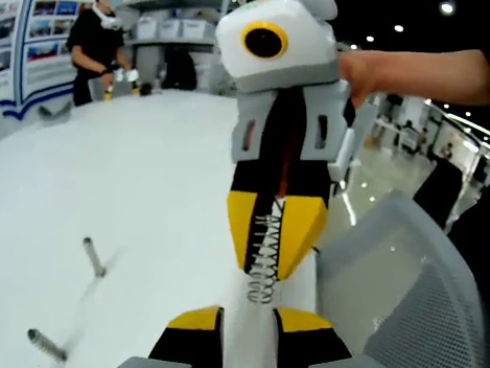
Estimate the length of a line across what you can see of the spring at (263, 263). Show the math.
Physical size ≈ 5.4 cm
Endpoints: (260, 302), (268, 214)
Size in the image = √((268 − 260)² + (302 − 214)²) = 88 px
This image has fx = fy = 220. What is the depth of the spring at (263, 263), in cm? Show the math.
Depth = focal length × physical size / size in the image = 220 × 5.4 / 88 = 13.5 cm
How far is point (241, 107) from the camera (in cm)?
15.8
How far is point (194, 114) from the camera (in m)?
0.91
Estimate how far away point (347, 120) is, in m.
0.12
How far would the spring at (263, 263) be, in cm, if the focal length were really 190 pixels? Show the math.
Depth = focal length × physical size / size in the image = 190 × 5.4 / 88 = 11.7 cm
